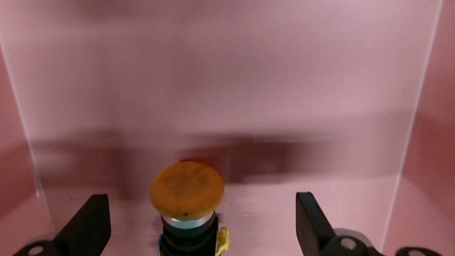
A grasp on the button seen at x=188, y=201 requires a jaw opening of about 3.9 cm.
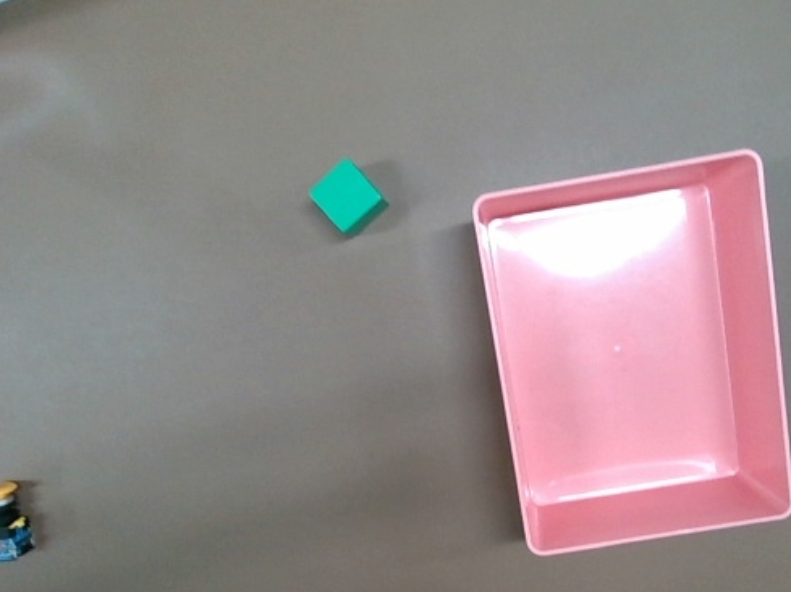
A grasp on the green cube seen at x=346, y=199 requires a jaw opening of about 5.3 cm.
